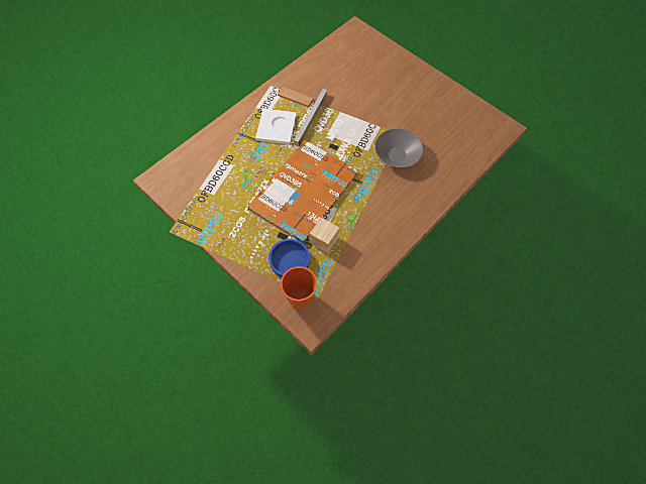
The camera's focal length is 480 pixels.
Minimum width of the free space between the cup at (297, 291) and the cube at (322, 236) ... 3 inches
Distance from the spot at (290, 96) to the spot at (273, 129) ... 5 inches
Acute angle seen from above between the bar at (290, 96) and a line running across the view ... 25°
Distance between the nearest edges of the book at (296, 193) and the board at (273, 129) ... 1 inch
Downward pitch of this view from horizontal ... 64°
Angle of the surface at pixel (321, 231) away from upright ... 90°
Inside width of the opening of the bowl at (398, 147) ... 4 inches
